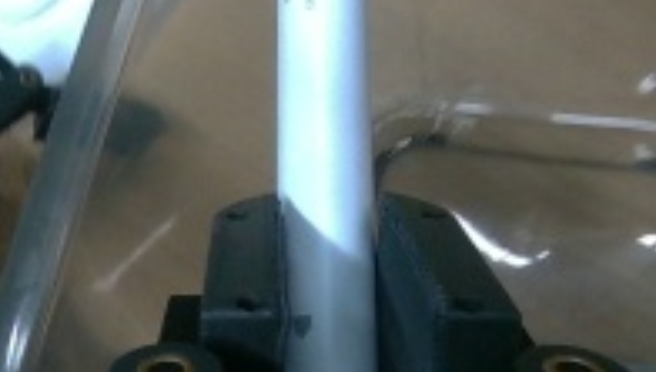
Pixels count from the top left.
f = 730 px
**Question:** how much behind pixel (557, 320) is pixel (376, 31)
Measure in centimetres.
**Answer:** 4.3 centimeters

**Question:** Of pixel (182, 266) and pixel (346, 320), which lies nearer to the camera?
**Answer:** pixel (346, 320)

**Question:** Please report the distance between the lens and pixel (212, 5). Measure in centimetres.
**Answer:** 27.8 centimeters

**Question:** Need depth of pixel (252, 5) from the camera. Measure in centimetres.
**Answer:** 27.5 centimeters

